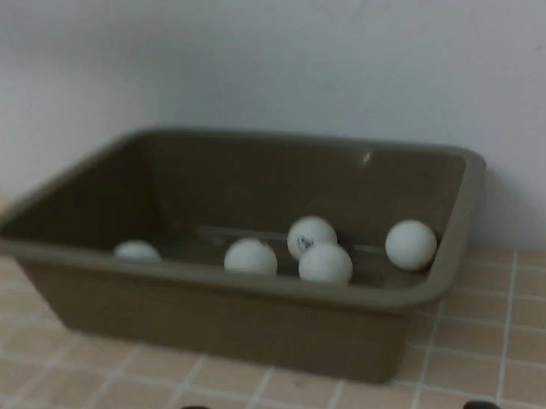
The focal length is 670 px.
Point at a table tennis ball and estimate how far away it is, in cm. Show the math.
Pixel: (409, 240)
Endpoints: (399, 267), (422, 222)
Size in the image = sqrt((422 - 399)^2 + (267 - 222)^2) = 51 px
True size: about 3.9 cm
Depth = focal length * true size / size in the image = 670 * 3.9 / 51 = 51.2 cm
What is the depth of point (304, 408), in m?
0.42
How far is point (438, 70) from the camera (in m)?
0.50
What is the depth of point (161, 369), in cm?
46.4
